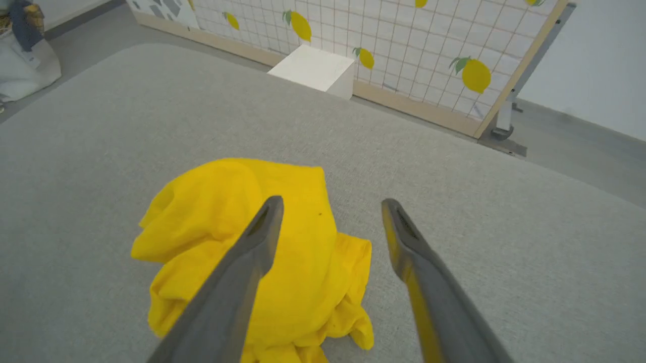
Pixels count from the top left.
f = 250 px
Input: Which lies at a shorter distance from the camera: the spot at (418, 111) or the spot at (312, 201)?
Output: spot at (312, 201)
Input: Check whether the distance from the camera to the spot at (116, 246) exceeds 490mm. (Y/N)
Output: N
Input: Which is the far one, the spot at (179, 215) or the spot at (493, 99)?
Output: spot at (493, 99)
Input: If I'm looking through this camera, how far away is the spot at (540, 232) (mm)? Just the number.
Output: 259
